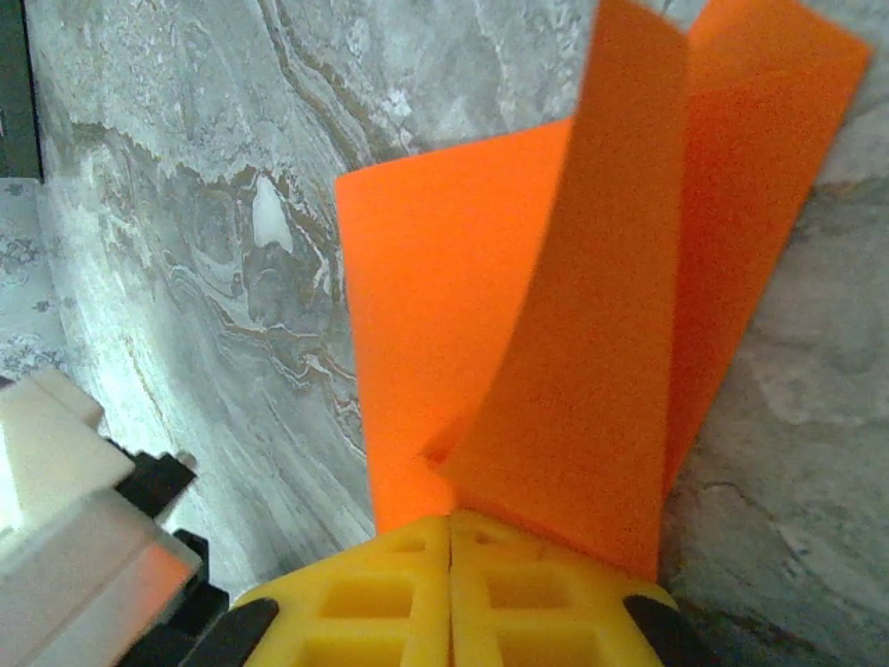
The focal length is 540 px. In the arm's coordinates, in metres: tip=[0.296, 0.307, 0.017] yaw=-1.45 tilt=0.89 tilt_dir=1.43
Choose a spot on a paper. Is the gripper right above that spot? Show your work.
Paper: pixel (557, 281)
Going straight down, the gripper lands at: (468, 531)
Gap right in the image: about 0.027 m
Gap up in the image: about 0.048 m
Image right, in the arm's axes = (cos(yaw), sin(yaw)) = (cos(-1.45), sin(-1.45)) = (0.121, -0.993)
Image up, in the arm's axes = (-sin(yaw), cos(yaw)) = (0.993, 0.121)
Move = gap right * image right + gap up * image up = 0.027 * (0.121, -0.993) + 0.048 * (0.993, 0.121) = (0.051, -0.021) m
Goal = tip + move = (0.296, 0.307) + (0.051, -0.021) = (0.347, 0.286) m
Length of the move = sqrt(0.051^2 + (-0.021)^2) = 0.055 m
Lined up (within 0.02 m)? 0.055 >= 0.02, so no
